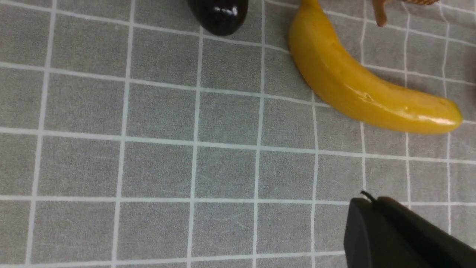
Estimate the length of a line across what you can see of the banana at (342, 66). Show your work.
Real size: about 15.8 cm
Opposite edges: (290, 28), (431, 133)
Size in pixels = sqrt((431 - 290)^2 + (133 - 28)^2) = 176 px
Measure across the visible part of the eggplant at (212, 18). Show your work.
Real size: about 3.5 cm
Opposite edges: (195, 18), (245, 18)
Size in pixels = 245 - 195 = 50 px
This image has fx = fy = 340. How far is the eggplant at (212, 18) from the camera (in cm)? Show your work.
Depth = focal length * real size / size in pixels = 340 * 3.5 / 50 = 23.8 cm
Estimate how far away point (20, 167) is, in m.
0.206
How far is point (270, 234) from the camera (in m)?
0.257
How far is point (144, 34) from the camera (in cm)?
24.5
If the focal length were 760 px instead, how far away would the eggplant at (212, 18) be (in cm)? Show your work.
Depth = focal length * real size / size in pixels = 760 * 3.5 / 50 = 53.2 cm
